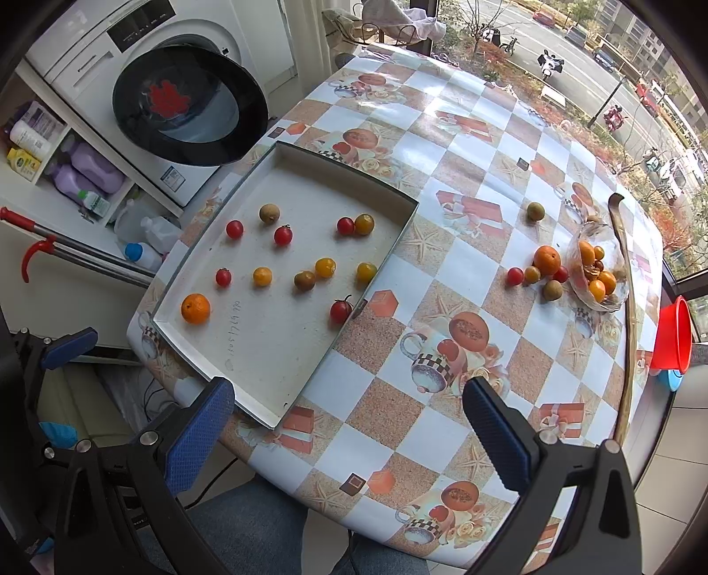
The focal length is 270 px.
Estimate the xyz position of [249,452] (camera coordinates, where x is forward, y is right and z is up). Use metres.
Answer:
(0.269, -0.114, -0.176)

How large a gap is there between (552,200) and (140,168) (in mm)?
1126

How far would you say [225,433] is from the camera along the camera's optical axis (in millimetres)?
275

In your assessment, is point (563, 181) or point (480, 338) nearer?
point (480, 338)

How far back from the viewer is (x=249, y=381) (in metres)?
0.286

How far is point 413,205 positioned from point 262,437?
315 millimetres

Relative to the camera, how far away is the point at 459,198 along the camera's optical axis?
316 millimetres

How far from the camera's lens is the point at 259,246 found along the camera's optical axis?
12.40 inches

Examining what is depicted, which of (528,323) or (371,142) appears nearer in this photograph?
(528,323)

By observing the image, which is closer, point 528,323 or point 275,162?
point 528,323

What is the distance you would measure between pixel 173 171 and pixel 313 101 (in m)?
0.720

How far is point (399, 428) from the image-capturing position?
0.889ft

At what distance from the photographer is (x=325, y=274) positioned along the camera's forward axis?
29.1 centimetres

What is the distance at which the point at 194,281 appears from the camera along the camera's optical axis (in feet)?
1.031

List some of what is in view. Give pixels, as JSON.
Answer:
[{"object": "glass bowl", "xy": [613, 305]}]

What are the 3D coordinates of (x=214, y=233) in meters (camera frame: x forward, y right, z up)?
(0.312, -0.170, 0.088)

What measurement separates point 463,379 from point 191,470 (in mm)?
278

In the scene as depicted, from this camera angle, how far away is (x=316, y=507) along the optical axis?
0.252 m
